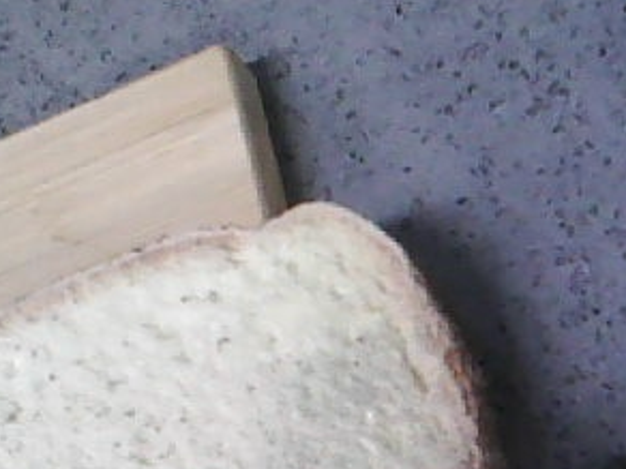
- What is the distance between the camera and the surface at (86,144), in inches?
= 10.4
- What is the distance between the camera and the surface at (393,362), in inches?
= 7.4
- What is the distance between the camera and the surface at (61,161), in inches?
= 10.4
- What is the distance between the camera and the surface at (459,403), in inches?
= 7.1
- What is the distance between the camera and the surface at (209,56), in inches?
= 10.2
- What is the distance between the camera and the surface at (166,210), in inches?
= 9.7
